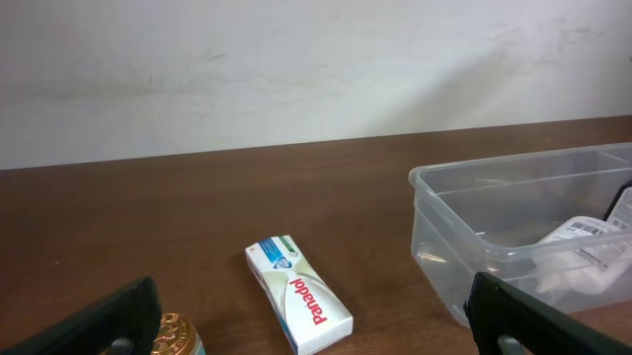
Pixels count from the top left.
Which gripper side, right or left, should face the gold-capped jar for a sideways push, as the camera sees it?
left
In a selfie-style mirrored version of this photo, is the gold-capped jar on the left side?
no
